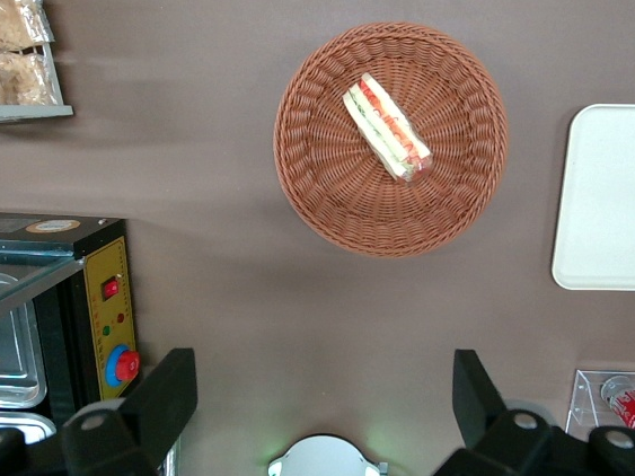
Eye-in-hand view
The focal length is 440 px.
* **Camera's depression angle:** 71 degrees
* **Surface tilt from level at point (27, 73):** 15 degrees
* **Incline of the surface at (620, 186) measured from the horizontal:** 1 degree
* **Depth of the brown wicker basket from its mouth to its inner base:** 4.9 cm
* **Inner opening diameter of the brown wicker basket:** 27.1 cm
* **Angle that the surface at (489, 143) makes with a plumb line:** 31 degrees
